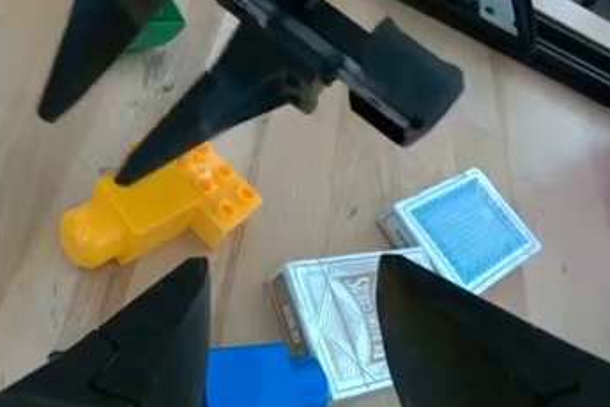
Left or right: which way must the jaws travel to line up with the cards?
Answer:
right
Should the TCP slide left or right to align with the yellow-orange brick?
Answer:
left
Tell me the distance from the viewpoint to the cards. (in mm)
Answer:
336 mm
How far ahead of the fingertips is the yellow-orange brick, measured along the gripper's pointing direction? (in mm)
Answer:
134 mm
